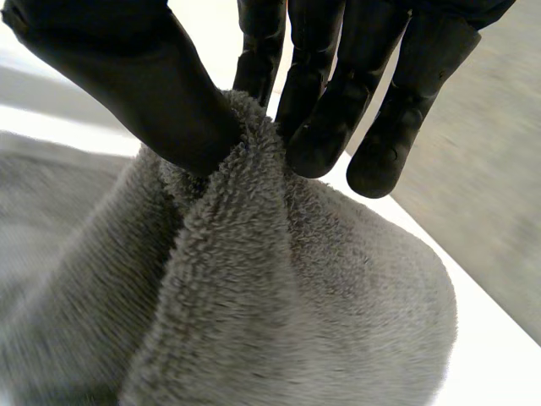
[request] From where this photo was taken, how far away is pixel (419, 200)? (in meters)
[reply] 0.614
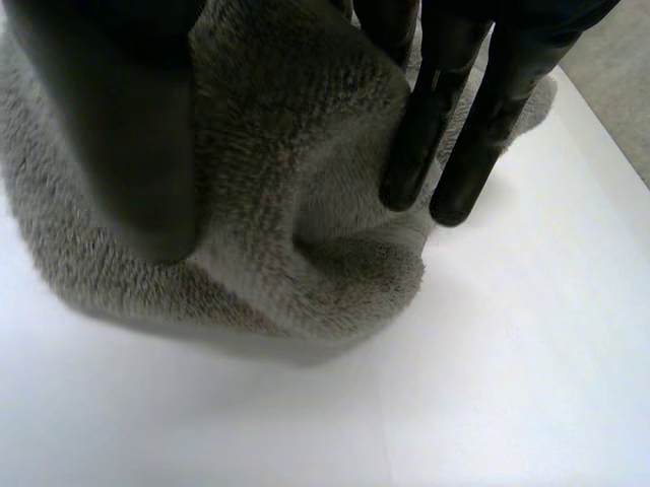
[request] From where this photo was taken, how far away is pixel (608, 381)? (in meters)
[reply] 0.306
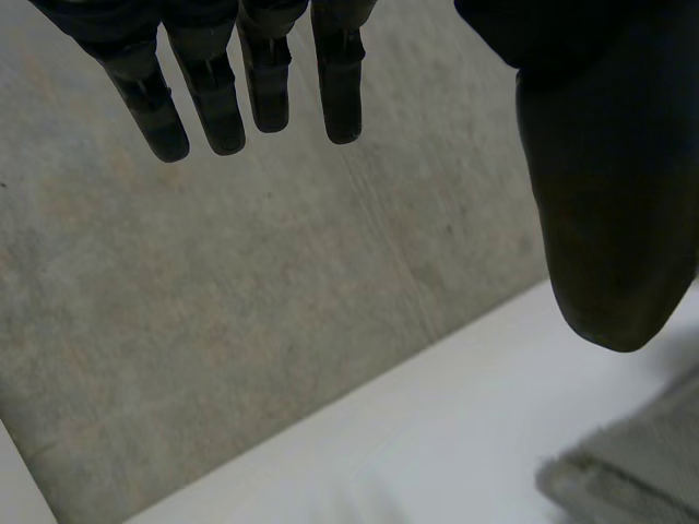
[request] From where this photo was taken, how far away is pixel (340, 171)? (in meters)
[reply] 0.653
